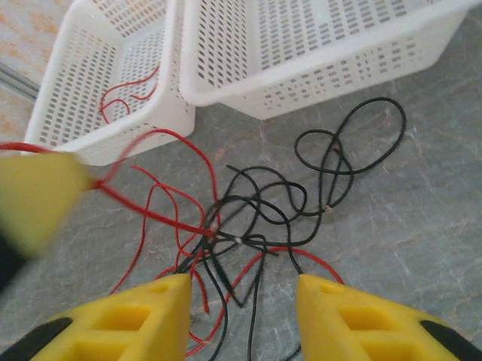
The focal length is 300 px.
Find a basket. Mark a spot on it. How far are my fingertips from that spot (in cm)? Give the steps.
Where the fingertips would meet: pixel (245, 288), depth ≈ 9.3 cm
Basket: pixel (266, 58), depth ≈ 38.2 cm
Forward = object depth − fingertip depth = 38.2 − 9.3 = 28.9 cm
Right of the fingertips ≈ 2.9 cm
Down from the fingertips ≈ -19.1 cm
Straight-line distance = √(forward² + right² + down²) = √(28.9² + 2.9² + (-19.1)²) = 34.8 cm
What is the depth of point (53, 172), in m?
0.103
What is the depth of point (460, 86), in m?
0.263
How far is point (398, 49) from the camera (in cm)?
23.2
